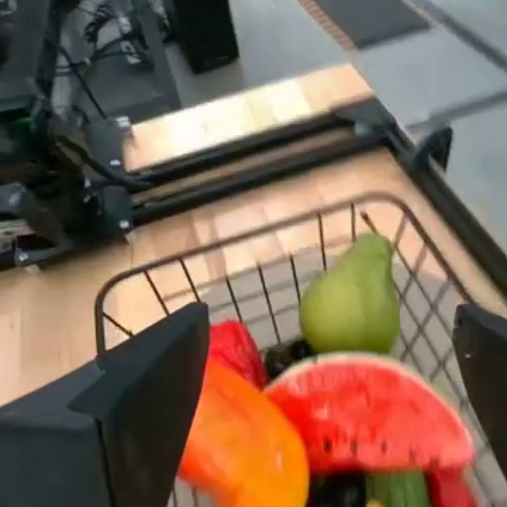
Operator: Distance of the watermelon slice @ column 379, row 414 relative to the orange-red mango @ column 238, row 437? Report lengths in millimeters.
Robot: 80
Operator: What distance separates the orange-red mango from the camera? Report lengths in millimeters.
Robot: 240
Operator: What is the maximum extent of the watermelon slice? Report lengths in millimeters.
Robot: 102
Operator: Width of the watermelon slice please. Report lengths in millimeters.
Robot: 63
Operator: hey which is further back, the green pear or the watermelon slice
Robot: green pear
